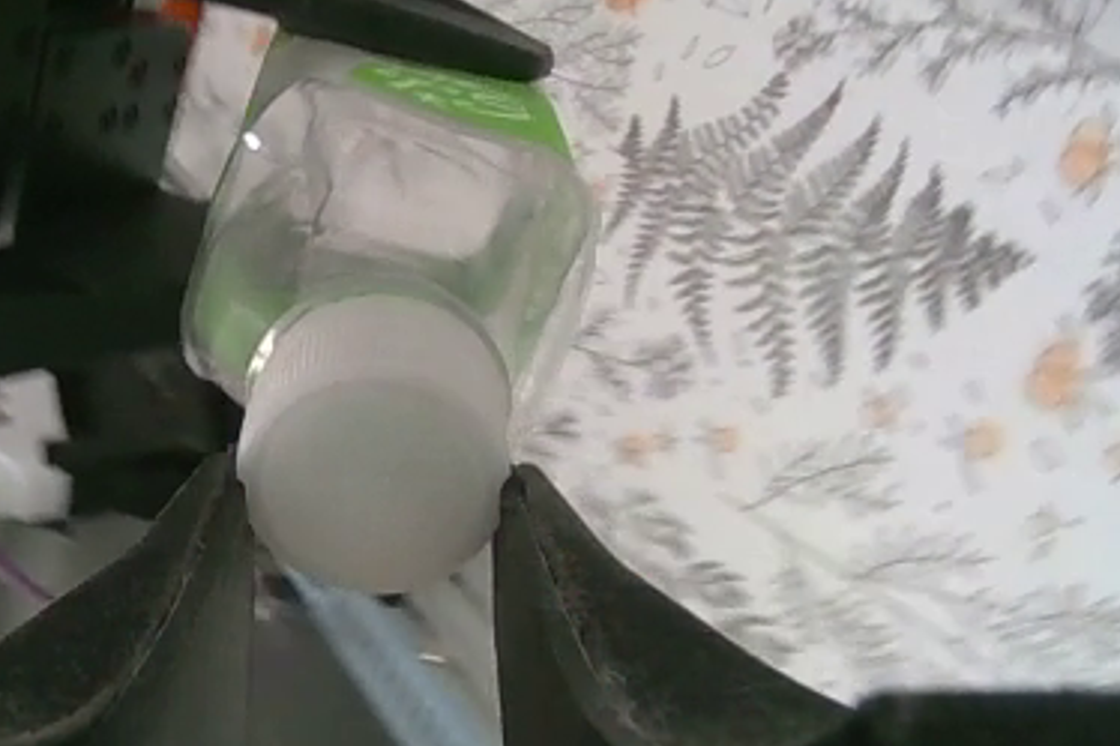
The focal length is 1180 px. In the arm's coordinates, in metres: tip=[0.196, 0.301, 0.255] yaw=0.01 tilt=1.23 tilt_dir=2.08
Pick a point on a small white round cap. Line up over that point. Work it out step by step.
Small white round cap: at (375, 462)
Spot straight below the gripper: (381, 479)
Error right in the picture ~ 0.012 m
Error up in the picture ~ 0.003 m
Picture right, in the arm's axes = (cos(yaw), sin(yaw)) = (cos(0.01), sin(0.01)) = (1.000, 0.010)
Picture up, in the arm's axes = (-sin(yaw), cos(yaw)) = (-0.010, 1.000)
Move = error right * picture right + error up * picture up = 0.012 * (1.000, 0.010) + 0.003 * (-0.010, 1.000) = (0.012, 0.003) m
Goal = tip + move = (0.196, 0.301) + (0.012, 0.003) = (0.208, 0.304) m
Length of the move = sqrt(0.012**2 + 0.003**2) = 0.012 m
Lined up before moving (within 0.02 m)? 0.012 < 0.02, so yes
